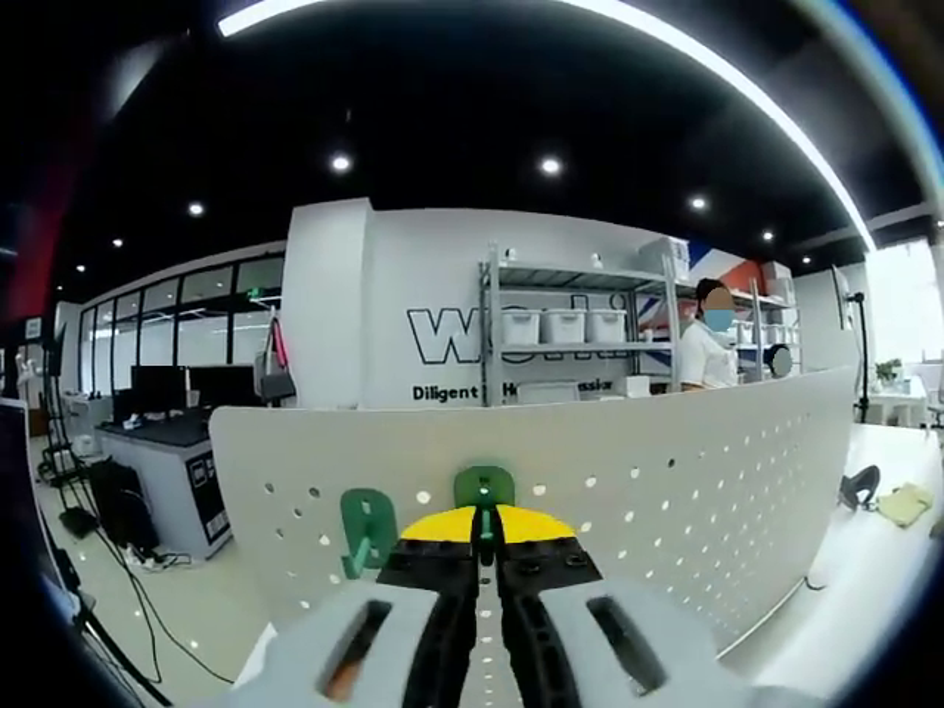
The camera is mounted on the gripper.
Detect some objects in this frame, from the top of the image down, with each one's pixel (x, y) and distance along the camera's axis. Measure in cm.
white storage bin: [649, 258]; 254.0 cm
metal shelving unit: [497, 275]; 194.9 cm
white storage bin: [559, 325]; 209.6 cm
white storage bin: [604, 326]; 210.6 cm
white storage bin: [519, 326]; 207.3 cm
white storage bin: [744, 332]; 241.0 cm
black computer monitor: [219, 385]; 235.8 cm
white storage bin: [630, 387]; 226.1 cm
white storage bin: [559, 391]; 210.2 cm
white pegboard: [722, 502]; 14.7 cm

